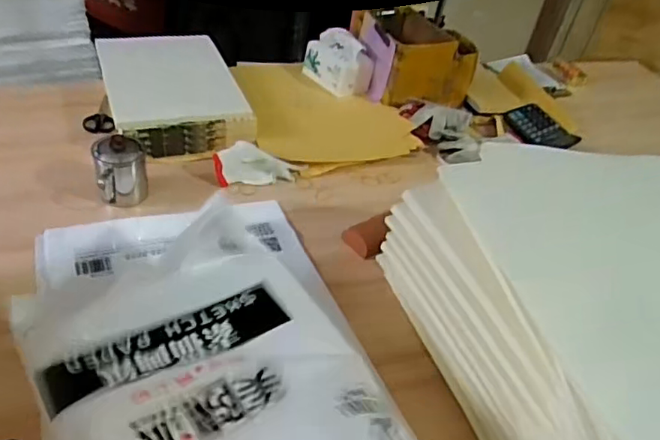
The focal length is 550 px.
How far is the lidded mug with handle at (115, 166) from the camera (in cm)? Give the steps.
Endpoints: (119, 134), (119, 207)
True size ~ 12.3 cm
Apparent size = 207 - 134 = 73 px
Distance = focal length * true size / apparent size = 550 * 12.3 / 73 = 92.7 cm
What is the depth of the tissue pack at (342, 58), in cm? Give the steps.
Endpoints: (302, 63), (373, 63)
True size ~ 16.6 cm
Apparent size = 373 - 302 = 71 px
Distance = focal length * true size / apparent size = 550 * 16.6 / 71 = 128.6 cm
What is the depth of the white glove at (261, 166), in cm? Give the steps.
Endpoints: (214, 168), (300, 167)
True size ~ 16.3 cm
Apparent size = sqrt((300 - 214)**2 + (168 - 167)**2) = 86 px
Distance = focal length * true size / apparent size = 550 * 16.3 / 86 = 104.2 cm
